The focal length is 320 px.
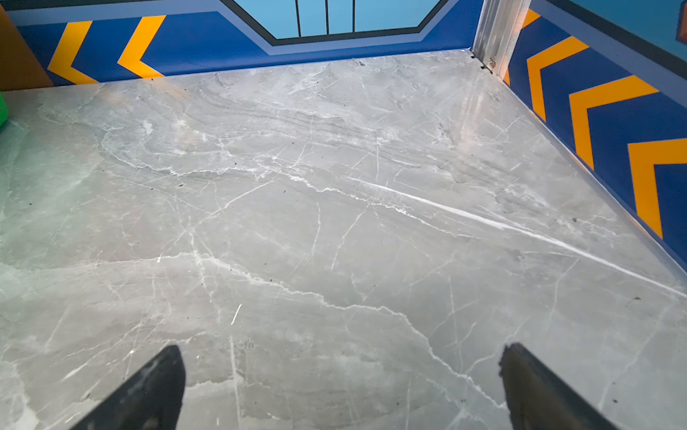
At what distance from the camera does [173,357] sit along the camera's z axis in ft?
0.311

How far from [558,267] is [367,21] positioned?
351mm

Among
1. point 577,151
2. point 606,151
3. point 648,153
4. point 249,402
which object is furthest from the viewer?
point 577,151

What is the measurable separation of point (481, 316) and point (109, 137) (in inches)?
13.80

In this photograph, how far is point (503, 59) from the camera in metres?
0.430

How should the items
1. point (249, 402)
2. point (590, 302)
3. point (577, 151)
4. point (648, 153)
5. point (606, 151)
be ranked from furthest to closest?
1. point (577, 151)
2. point (606, 151)
3. point (648, 153)
4. point (590, 302)
5. point (249, 402)

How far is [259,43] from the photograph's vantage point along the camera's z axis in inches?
15.83

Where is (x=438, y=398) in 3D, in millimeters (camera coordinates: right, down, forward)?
(48, 86, 172)

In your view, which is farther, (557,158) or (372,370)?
(557,158)

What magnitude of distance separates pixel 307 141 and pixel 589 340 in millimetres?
242

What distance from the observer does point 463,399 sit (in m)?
0.172

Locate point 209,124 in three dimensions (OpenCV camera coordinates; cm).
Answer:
(-13.5, -8.6, 31.5)

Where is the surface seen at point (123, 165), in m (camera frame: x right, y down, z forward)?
(-0.195, -0.042, 0.280)

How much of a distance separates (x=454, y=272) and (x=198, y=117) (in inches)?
10.93

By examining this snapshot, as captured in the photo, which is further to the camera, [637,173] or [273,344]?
[637,173]

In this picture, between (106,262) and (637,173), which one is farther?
(637,173)

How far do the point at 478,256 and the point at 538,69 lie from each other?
0.966 feet

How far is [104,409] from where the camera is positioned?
0.074 m

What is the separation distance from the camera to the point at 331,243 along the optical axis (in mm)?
229

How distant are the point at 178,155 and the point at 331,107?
0.155 meters

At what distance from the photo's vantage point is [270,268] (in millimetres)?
218

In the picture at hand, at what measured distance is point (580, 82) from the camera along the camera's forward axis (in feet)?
1.079

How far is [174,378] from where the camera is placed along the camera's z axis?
0.095 m
